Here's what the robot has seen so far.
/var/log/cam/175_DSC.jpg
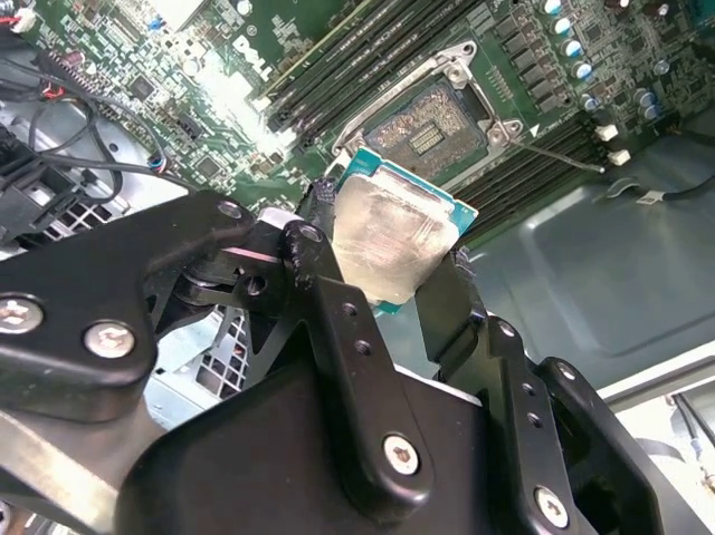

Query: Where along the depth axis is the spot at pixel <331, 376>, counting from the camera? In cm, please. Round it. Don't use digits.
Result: Seven centimetres.
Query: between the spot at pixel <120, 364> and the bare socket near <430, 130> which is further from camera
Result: The bare socket near <430, 130>.
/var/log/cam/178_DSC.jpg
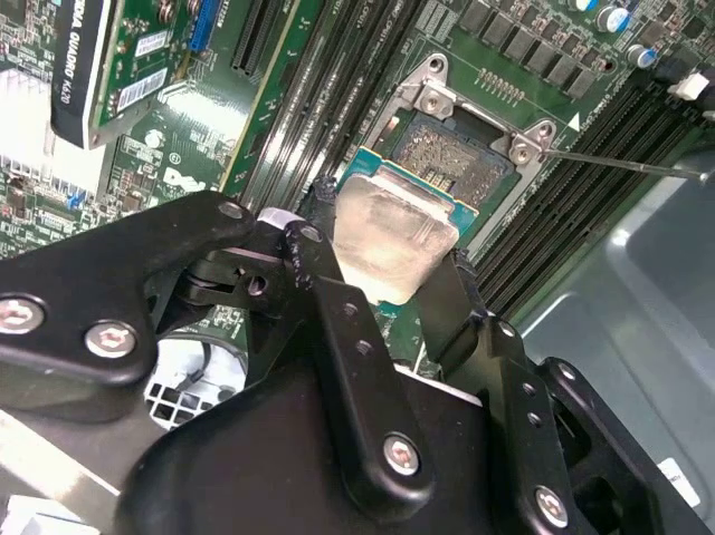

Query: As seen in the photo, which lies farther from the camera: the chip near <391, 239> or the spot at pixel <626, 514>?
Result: The chip near <391, 239>.
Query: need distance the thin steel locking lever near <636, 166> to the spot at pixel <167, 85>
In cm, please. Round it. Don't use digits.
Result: Sixteen centimetres.
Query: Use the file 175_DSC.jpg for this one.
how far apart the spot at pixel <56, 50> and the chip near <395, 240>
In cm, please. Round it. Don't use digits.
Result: Twenty-four centimetres.
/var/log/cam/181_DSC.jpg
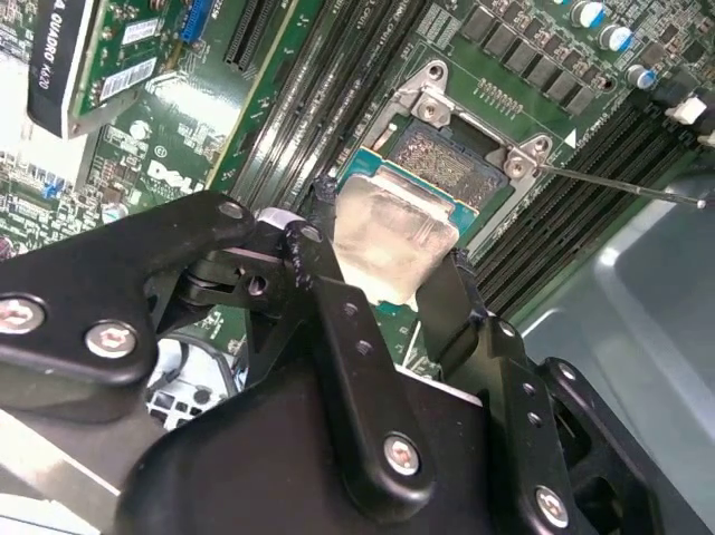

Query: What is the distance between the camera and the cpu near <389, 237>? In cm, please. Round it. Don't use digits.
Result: Fifteen centimetres.
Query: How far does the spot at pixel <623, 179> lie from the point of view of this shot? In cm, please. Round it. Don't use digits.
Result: Twenty centimetres.
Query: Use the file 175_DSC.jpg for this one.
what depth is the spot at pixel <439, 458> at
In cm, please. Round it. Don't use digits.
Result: Seven centimetres.
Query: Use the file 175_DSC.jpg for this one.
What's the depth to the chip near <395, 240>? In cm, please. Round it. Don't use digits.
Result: Fourteen centimetres.
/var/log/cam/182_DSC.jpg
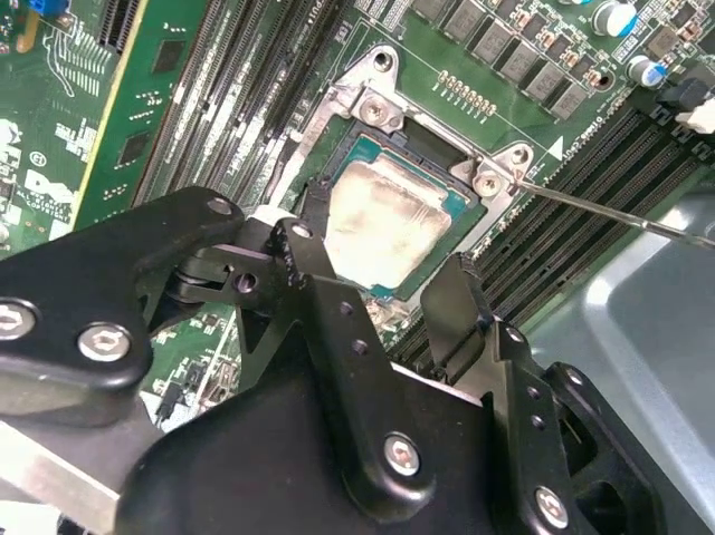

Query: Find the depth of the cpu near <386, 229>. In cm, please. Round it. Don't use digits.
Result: Sixteen centimetres.
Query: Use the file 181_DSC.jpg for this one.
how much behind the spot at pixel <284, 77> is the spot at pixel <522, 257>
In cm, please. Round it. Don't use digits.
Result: Five centimetres.
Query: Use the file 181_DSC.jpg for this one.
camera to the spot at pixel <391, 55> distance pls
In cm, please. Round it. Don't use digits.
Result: Seventeen centimetres.
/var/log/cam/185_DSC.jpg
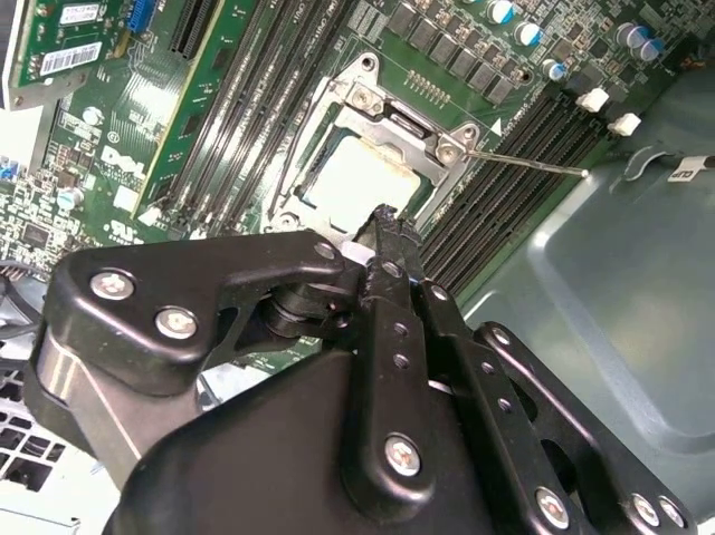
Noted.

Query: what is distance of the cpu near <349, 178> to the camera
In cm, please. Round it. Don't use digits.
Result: Twenty-one centimetres.
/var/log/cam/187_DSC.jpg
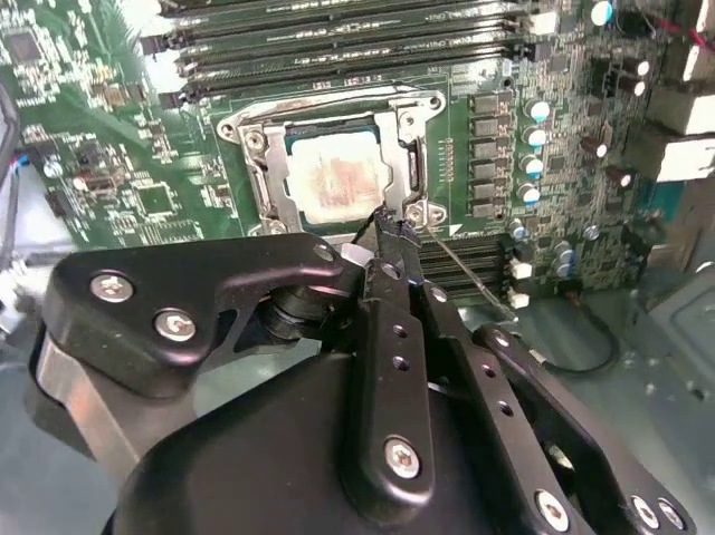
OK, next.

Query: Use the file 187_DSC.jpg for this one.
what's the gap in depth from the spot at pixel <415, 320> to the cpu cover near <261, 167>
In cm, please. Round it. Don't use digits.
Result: Eleven centimetres.
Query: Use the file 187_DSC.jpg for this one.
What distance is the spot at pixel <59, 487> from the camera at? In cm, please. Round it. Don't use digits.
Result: Twenty centimetres.
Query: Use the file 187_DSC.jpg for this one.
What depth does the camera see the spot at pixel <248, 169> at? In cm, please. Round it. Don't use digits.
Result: Twenty-one centimetres.
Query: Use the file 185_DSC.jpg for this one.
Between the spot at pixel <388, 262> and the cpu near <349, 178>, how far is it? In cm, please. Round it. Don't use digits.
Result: Nine centimetres.
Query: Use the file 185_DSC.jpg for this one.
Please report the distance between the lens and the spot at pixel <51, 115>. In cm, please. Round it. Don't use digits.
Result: Nineteen centimetres.
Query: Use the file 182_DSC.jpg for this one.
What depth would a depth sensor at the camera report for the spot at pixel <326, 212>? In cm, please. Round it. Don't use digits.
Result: Thirteen centimetres.
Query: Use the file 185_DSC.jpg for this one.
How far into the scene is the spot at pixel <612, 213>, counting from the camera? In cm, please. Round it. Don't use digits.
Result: Twenty centimetres.
